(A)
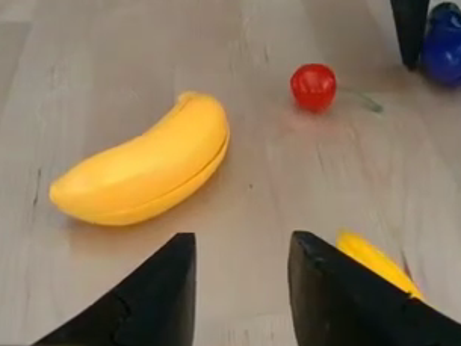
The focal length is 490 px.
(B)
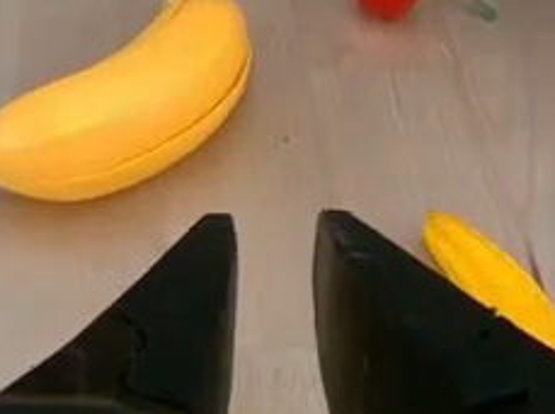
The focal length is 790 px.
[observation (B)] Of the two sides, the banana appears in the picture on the left.
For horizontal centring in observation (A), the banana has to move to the right.
